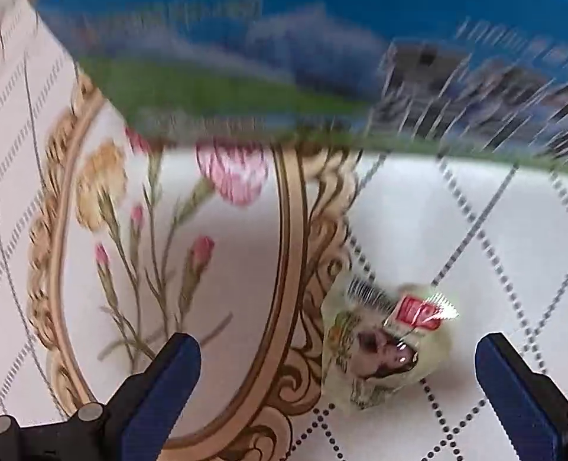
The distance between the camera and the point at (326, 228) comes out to 0.17 m.
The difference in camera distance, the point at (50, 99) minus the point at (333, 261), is 0.04 m.
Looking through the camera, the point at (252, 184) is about 0.18 m away.
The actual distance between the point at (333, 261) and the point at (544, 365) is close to 0.12 m.
